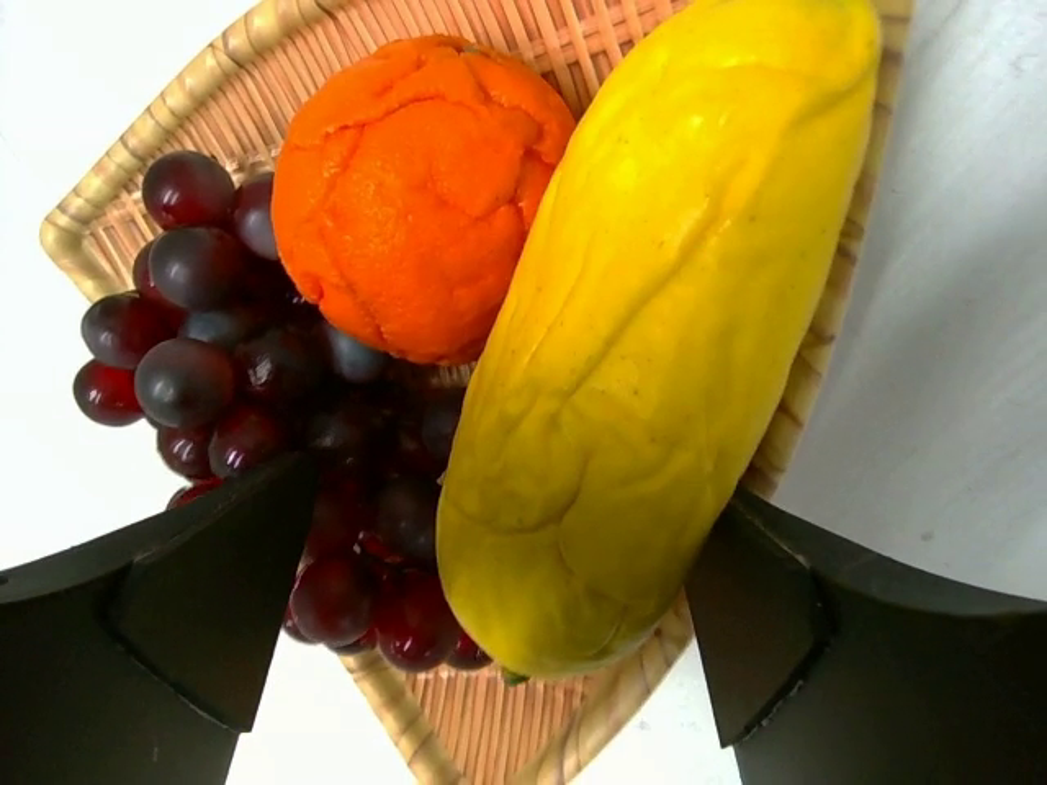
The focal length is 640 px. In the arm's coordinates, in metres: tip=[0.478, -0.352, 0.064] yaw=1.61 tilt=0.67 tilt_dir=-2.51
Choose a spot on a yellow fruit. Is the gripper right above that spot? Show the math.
Yellow fruit: at (655, 360)
Spot straight below the gripper: (554, 412)
Offset right in the picture ≈ 0.043 m
Offset up in the picture ≈ 0.039 m
Picture right, in the arm's axes = (cos(yaw), sin(yaw)) = (cos(1.61), sin(1.61)) = (-0.039, 0.999)
Picture up, in the arm's axes = (-sin(yaw), cos(yaw)) = (-0.999, -0.039)
Move = offset right * picture right + offset up * picture up = 0.043 * (-0.039, 0.999) + 0.039 * (-0.999, -0.039) = (-0.041, 0.041) m
Target = tip + move = (0.478, -0.352) + (-0.041, 0.041) = (0.437, -0.311) m
Length of the move = sqrt((-0.041)^2 + 0.041^2) = 0.058 m
Lined up (within 0.02 m)? 0.058 >= 0.02, so no
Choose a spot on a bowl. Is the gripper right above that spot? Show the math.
Bowl: at (134, 152)
Spot straight below the gripper: (554, 412)
Offset right in the picture ≈ -0.116 m
Offset up in the picture ≈ 0.072 m
Picture right, in the arm's axes = (cos(yaw), sin(yaw)) = (cos(1.61), sin(1.61)) = (-0.039, 0.999)
Picture up, in the arm's axes = (-sin(yaw), cos(yaw)) = (-0.999, -0.039)
Move = offset right * picture right + offset up * picture up = -0.116 * (-0.039, 0.999) + 0.072 * (-0.999, -0.039) = (-0.067, -0.119) m
Target = tip + move = (0.478, -0.352) + (-0.067, -0.119) = (0.411, -0.471) m
Length of the move = sqrt((-0.067)^2 + (-0.119)^2) = 0.137 m
Lined up (within 0.02 m)? 0.137 >= 0.02, so no
